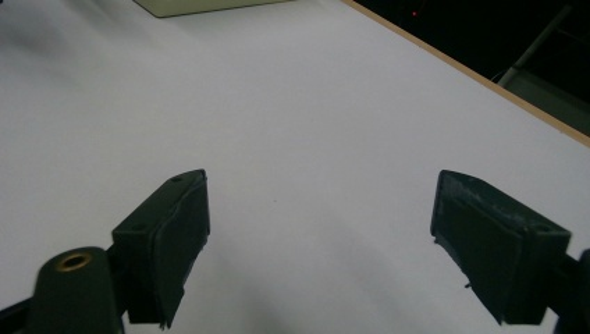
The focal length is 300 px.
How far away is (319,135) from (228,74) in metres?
0.097

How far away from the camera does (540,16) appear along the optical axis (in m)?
1.312

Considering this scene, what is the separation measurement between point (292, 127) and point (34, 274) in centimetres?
16.8

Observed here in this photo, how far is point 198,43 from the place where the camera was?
0.280 m

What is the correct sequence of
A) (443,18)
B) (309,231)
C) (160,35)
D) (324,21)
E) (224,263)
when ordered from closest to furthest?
(224,263)
(309,231)
(160,35)
(324,21)
(443,18)

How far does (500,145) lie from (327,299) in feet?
0.817

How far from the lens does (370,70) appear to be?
1.092 feet

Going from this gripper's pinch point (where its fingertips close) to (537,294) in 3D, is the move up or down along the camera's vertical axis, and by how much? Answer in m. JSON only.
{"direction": "down", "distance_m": 0.021}

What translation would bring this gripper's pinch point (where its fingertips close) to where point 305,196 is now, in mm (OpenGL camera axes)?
(-2, -12, -75)

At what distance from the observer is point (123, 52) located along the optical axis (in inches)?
9.57

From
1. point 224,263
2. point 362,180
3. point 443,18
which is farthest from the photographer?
point 443,18

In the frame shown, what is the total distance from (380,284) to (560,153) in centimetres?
28.6

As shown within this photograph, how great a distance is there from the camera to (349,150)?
0.228 meters

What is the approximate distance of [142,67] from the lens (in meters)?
0.235

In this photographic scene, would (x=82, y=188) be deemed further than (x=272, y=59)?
No

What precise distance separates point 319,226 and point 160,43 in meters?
0.213

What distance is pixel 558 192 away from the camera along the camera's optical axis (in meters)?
0.261

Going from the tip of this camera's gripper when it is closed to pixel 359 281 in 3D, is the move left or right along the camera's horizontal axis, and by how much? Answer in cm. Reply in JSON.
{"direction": "right", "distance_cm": 2.5}

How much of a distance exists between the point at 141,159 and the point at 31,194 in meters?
0.052

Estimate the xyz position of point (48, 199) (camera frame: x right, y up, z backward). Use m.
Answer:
(-0.120, -0.016, -0.146)

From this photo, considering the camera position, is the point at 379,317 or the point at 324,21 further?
the point at 324,21

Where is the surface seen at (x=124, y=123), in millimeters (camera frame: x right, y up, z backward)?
(-108, 28, -191)

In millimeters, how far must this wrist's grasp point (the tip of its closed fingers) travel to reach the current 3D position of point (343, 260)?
70

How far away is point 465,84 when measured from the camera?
0.373 metres

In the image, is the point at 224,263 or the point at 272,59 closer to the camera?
the point at 224,263

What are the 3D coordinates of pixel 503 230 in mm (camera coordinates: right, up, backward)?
(46, -14, -67)

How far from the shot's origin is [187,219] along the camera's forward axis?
78mm
